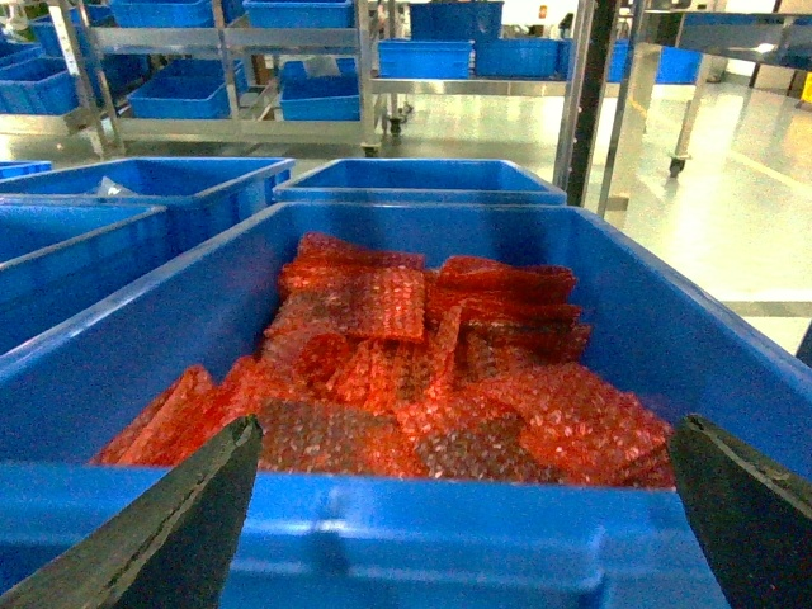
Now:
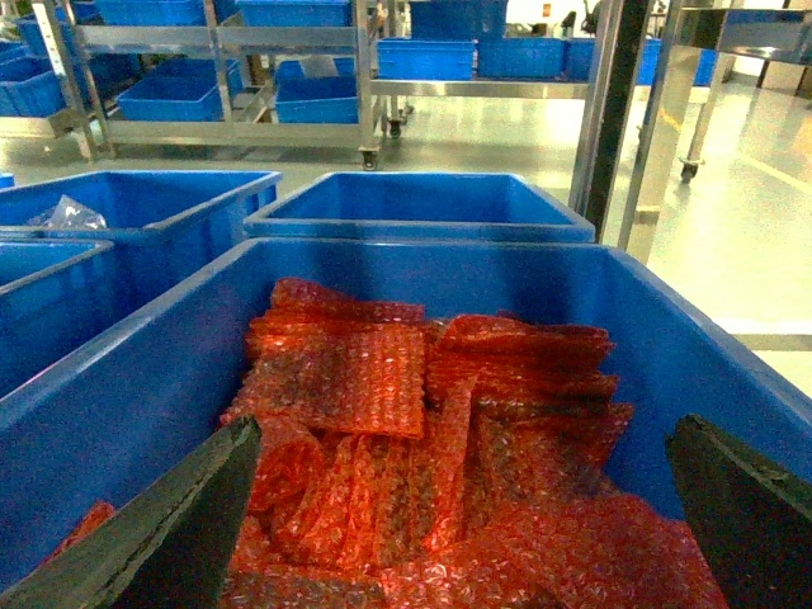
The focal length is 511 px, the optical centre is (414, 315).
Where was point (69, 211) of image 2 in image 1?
[110, 190]
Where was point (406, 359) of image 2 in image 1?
[410, 290]
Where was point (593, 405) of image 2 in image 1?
[559, 325]
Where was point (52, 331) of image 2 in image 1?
[124, 271]
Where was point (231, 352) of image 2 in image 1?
[266, 288]
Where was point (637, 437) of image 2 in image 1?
[592, 346]
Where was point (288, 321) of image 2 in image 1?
[313, 266]
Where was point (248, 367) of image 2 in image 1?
[282, 299]
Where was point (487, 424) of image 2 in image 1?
[474, 340]
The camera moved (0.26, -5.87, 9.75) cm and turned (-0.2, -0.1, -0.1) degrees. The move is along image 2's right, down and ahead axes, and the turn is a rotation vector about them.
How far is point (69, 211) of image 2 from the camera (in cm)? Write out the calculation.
Match in image 1: (110, 190)
Lens distortion: small
With the camera's turn undone = (110, 190) rotated by (0.2, 0.1, 0.1) degrees = (111, 188)
Disparity in x = 111 - 69 = 42 px
Pixels from centre = 111 - 414 = -303 px
Depth = (focal length * move right - pixels from centre * move ahead) / disparity = (511 * 0.26 - (-303) * 9.75) / 42 = (132.86 - (-2954.25)) / 42 = 3087.11 / 42 = 73.5 cm
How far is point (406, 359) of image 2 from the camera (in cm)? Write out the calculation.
Match in image 1: (410, 290)
Lens distortion: small
With the camera's turn undone = (410, 290) rotated by (0.2, 0.1, 0.1) degrees = (411, 288)
Disparity in y = 288 - 359 = -71 px
Pixels from centre = 288 - 315 = -27 px
Depth = (focal length * move down - pixels from centre * move ahead) / disparity = (511 * (-5.87) - (-27) * 9.75) / (-71) = (-2999.57 - (-263.25)) / (-71) = -2736.32 / (-71) = 38.5 cm
